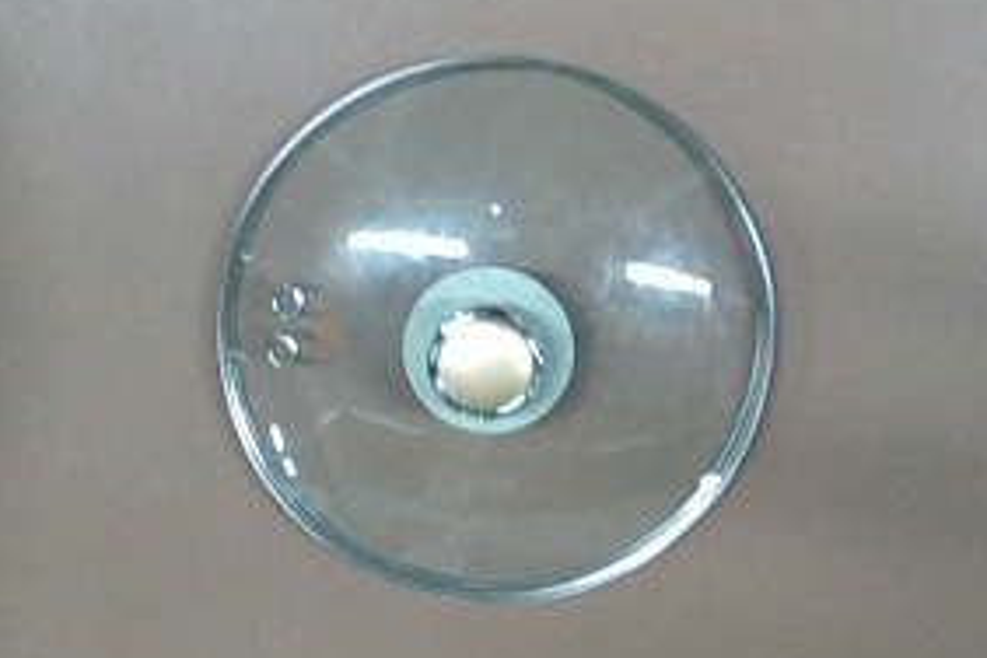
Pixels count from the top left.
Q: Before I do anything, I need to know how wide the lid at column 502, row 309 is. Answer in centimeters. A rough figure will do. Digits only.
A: 24
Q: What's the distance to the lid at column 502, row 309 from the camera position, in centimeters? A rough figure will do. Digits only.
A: 55
